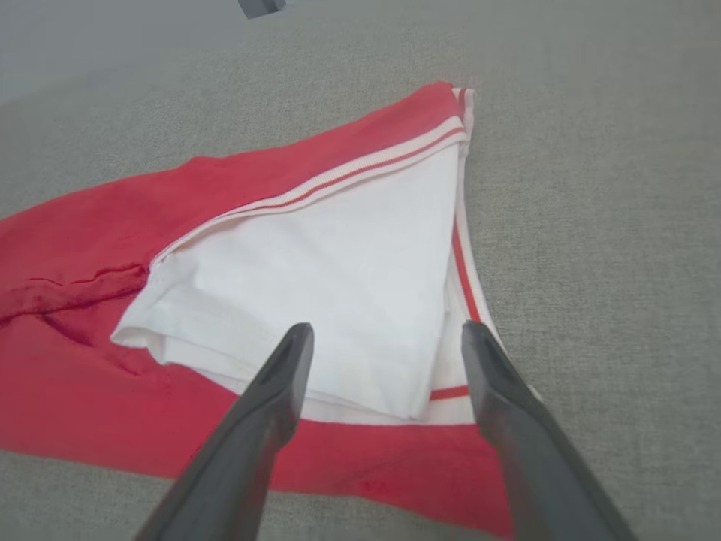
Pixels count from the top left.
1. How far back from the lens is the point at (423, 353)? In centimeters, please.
12.6
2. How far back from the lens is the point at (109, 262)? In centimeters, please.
19.6
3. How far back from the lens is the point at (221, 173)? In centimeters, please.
20.0
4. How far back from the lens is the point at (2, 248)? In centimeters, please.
23.2
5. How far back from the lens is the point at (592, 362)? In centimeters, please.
12.3
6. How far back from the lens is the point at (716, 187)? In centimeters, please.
13.7
